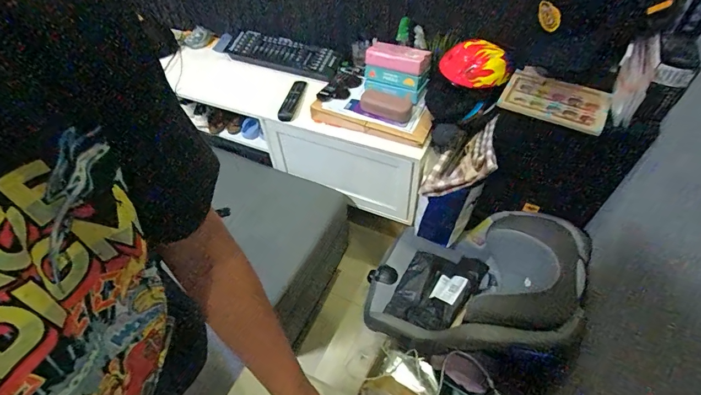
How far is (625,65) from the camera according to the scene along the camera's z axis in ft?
2.75

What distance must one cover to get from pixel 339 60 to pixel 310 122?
0.28m

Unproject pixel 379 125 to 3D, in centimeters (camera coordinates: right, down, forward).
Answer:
(8.9, -22.2, 114.2)

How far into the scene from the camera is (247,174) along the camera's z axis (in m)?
1.44

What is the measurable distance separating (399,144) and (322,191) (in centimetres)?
41.7

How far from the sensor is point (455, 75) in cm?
104.5

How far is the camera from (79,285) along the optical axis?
10.52 inches

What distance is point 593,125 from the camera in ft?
2.72

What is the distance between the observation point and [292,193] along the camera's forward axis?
144.9 centimetres

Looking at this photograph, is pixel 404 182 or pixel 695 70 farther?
pixel 404 182

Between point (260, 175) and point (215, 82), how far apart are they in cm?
45.3

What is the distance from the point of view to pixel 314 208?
1446mm

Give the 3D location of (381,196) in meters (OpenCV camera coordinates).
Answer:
(0.109, -0.005, 1.303)

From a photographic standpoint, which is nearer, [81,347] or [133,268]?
[81,347]

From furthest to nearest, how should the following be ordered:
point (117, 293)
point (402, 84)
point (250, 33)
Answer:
point (250, 33) → point (402, 84) → point (117, 293)

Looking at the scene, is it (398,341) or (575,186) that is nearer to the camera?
(575,186)

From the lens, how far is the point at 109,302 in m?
0.30

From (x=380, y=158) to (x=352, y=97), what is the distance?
0.816 ft

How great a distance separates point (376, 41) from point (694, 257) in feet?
3.38

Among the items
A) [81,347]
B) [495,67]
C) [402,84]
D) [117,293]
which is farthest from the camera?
[402,84]

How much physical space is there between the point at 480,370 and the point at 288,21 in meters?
1.30

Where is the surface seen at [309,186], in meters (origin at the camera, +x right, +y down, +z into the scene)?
(-0.156, -0.043, 1.425)

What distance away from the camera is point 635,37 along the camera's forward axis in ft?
2.72
